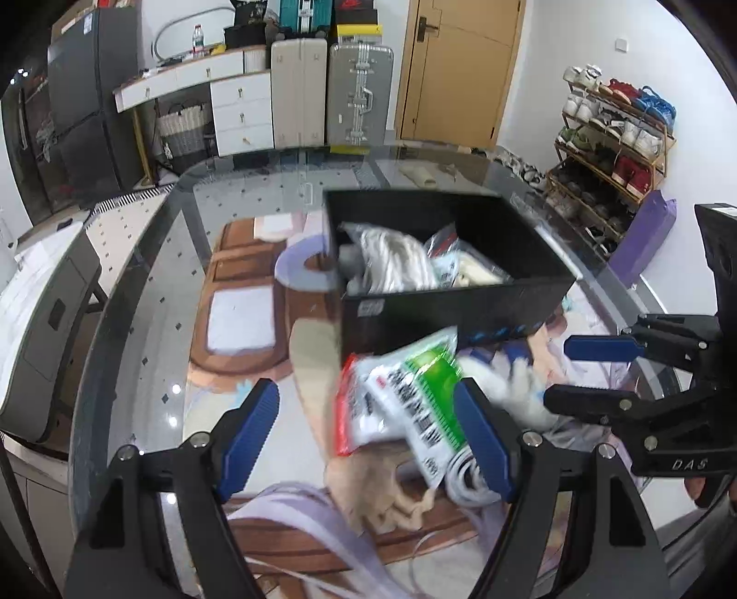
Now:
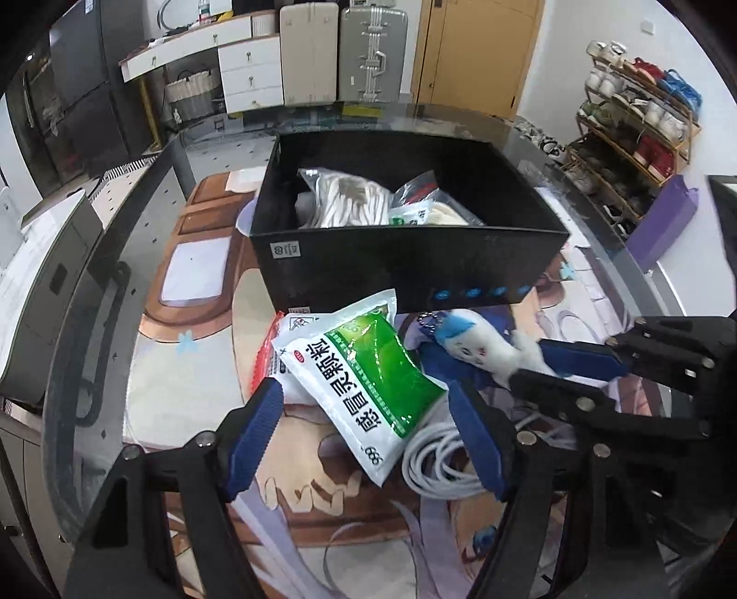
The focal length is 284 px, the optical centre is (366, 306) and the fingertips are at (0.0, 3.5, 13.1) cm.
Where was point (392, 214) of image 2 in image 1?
[432, 268]
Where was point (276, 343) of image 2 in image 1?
[359, 390]
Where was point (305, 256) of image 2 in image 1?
[383, 312]
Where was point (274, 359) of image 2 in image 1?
[355, 404]
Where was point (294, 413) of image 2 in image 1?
[370, 448]
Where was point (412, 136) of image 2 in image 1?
[438, 194]
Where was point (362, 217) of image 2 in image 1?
[410, 271]
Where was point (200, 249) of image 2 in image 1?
[241, 298]
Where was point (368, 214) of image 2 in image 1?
[417, 269]
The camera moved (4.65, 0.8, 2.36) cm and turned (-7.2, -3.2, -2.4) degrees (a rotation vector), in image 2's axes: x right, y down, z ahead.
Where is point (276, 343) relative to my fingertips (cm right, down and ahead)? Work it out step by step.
In image 1: (359, 390)
Lens distortion: small
Corrected for the turn = (359, 390) rotated by (7.2, 3.2, 2.4) degrees = (372, 352)
Parallax in x = 372 - 276 = 96 px
Pixels from centre = 372 - 366 = 6 px
Depth = (focal length * move right - pixels from centre * move ahead) / parallax = (284 * 4.65 - 6 * 2.36) / 96 = (1320.6 - 14.16) / 96 = 1306.44 / 96 = 13.6 cm
Right of the camera ~ -4.5 cm
Down from the camera ~ 1.8 cm
From the fingertips = (right, down, depth) - fingertips = (-4.5, 1.8, 13.6) - (0.0, 3.5, 13.1) = (-4.5, -1.7, 0.5) cm
Between the fingers? maybe
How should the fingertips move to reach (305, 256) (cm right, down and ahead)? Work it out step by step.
In image 1: (383, 312)
Lens distortion: small
Corrected for the turn = (383, 312) rotated by (7.2, 3.2, 2.4) degrees = (400, 277)
Parallax in x = 400 - 305 = 95 px
Pixels from centre = 400 - 366 = 34 px
Depth = (focal length * move right - pixels from centre * move ahead) / parallax = (284 * 4.65 - 34 * 2.36) / 95 = (1320.6 - 80.24) / 95 = 1240.36 / 95 = 13.1 cm
Right of the camera = (x - centre x) * depth / focal length = (305 - 366) * 13.1 / 284 = -2.8 cm
Down from the camera = (y - centre y) * depth / focal length = (256 - 306) * 13.1 / 284 = -2.3 cm
From the fingertips = (right, down, depth) - fingertips = (-2.8, -2.3, 13.1) - (0.0, 3.5, 13.1) = (-2.8, -5.8, 0.0) cm
Between the fingers? no
